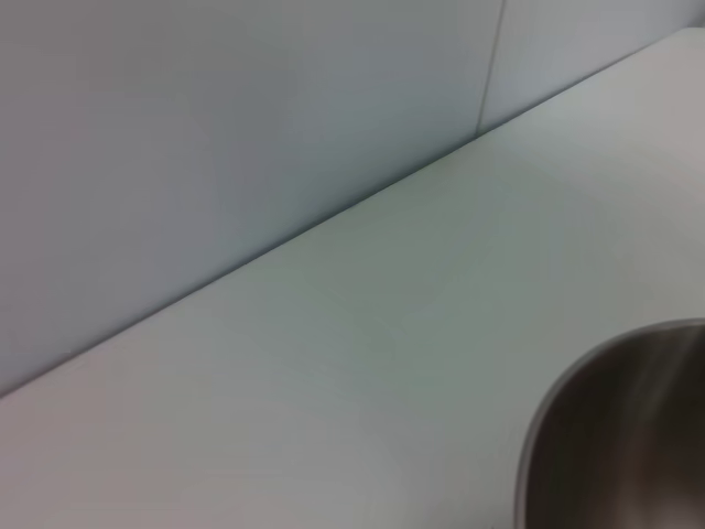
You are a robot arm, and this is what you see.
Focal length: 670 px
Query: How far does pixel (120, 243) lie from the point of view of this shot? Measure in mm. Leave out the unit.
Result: 339
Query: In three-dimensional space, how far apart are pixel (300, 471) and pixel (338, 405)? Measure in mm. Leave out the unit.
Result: 38
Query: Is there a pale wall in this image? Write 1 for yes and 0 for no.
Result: 1
